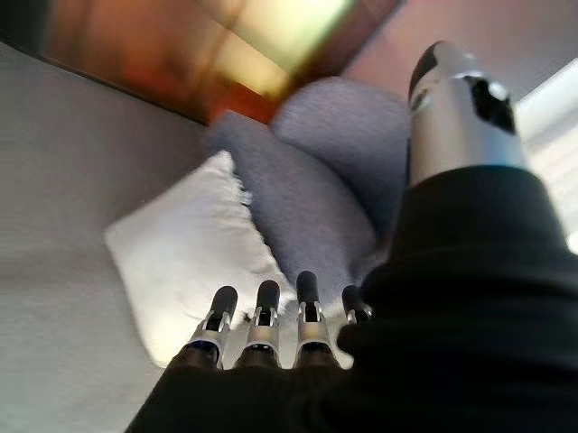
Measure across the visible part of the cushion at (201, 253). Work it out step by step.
Real size ≈ 32.9 cm
Opposite edges: (124, 290), (255, 229)
Size in the image = √((255 - 124)² + (290 - 229)²) = 145 px
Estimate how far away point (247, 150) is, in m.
0.73
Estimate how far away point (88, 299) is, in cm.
63.0
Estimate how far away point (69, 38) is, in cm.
91.4
